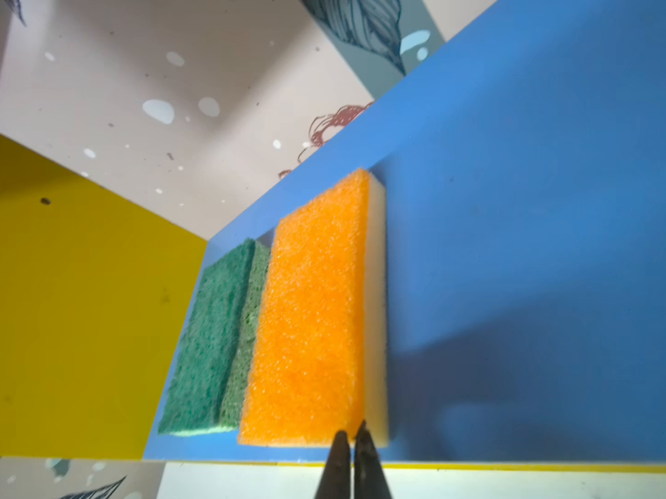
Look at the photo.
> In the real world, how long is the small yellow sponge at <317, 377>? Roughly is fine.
~4 in
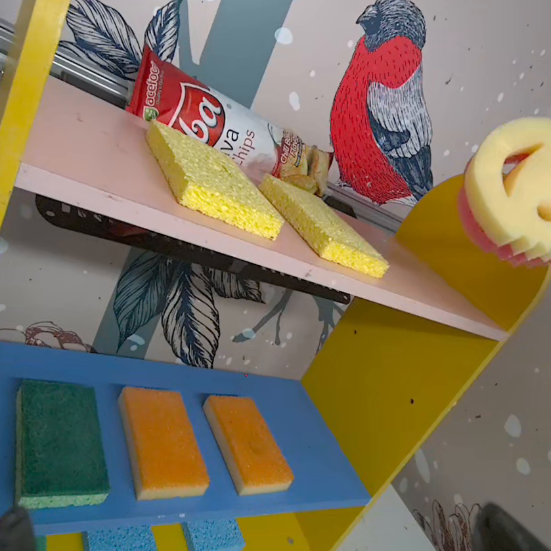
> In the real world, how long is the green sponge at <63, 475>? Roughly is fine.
~4 in
